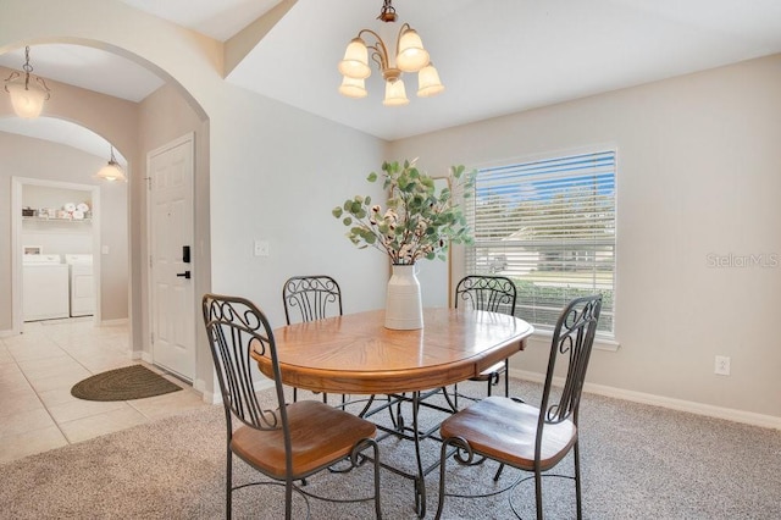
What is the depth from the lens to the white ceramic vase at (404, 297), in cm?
187.0
